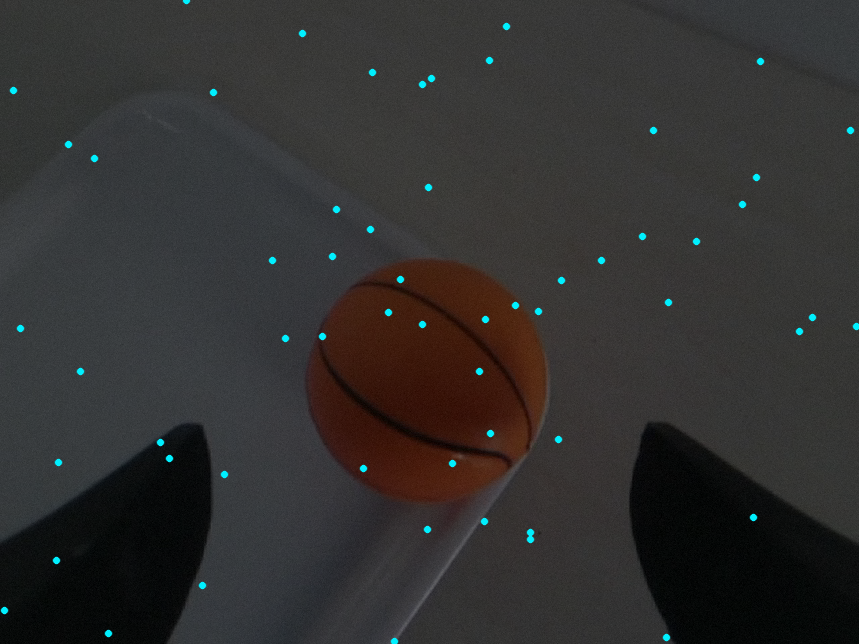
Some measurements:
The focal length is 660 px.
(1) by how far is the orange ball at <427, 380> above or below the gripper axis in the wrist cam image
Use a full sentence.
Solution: In the eye-in-hand camera, the up/down gap between the gripper's aim and the orange ball at <427, 380> is 0.005 m up.
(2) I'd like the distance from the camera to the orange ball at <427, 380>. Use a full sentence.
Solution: From the viewpoint of this photo, the orange ball at <427, 380> is 0.143 m away.
